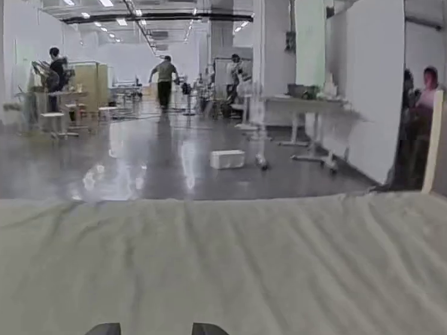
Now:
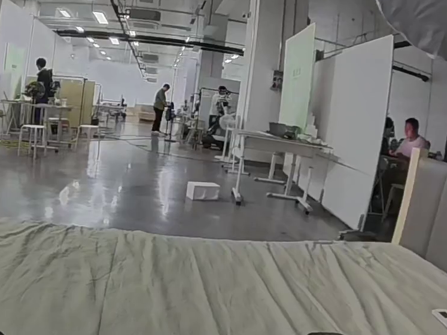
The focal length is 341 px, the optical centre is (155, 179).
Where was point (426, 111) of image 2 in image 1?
[444, 60]
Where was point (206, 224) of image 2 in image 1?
[235, 190]
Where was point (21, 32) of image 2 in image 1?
[27, 25]
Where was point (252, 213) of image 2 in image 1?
[279, 176]
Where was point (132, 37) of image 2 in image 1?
[139, 16]
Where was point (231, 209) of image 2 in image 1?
[257, 175]
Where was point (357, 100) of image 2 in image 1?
[376, 53]
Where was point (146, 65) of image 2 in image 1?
[157, 42]
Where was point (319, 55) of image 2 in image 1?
[329, 12]
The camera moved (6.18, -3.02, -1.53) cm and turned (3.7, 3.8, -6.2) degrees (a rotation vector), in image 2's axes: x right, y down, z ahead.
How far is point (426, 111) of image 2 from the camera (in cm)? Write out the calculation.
Same point in image 1: (444, 60)
Lens distortion: too large to triangulate
Depth: about 767.7 cm
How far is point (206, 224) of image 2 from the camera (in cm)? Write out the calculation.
Same point in image 1: (235, 190)
Lens distortion: small
Corrected for the turn = (235, 190) rotated by (-3.7, -3.8, 6.2) degrees = (209, 219)
Parallax in y = 219 - 224 = -5 px, too small to triangulate
Depth: about 279.1 cm
